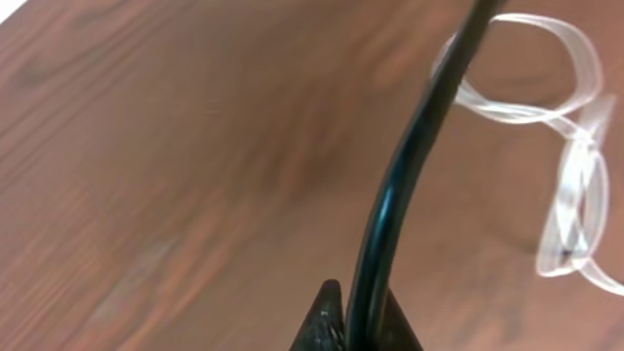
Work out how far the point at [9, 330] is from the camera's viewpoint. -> roughly 33.6 cm
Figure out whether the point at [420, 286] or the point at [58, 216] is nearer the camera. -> the point at [420, 286]
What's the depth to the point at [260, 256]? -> roughly 31.1 cm
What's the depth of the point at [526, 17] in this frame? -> roughly 32.0 cm
